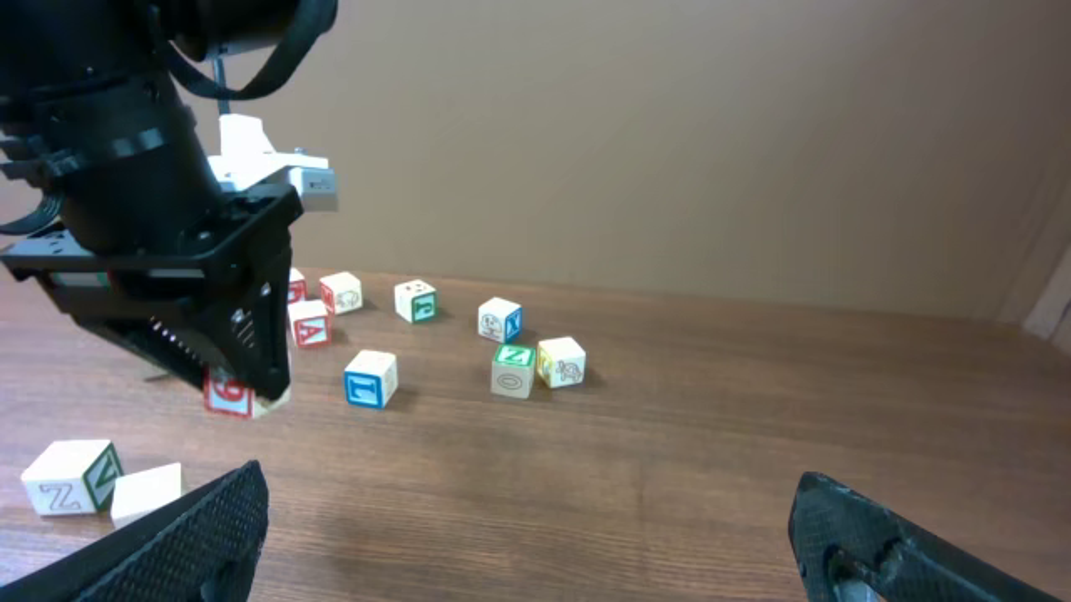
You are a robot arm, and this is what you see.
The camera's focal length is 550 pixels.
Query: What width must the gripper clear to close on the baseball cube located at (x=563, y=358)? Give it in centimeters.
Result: 3.9 cm
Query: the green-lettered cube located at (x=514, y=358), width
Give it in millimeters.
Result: 32 mm
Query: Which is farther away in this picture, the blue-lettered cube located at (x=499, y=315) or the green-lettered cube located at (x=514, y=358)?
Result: The blue-lettered cube
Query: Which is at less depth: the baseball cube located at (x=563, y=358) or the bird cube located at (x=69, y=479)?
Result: The bird cube
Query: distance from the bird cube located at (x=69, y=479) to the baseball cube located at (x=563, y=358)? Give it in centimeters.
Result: 32.0 cm
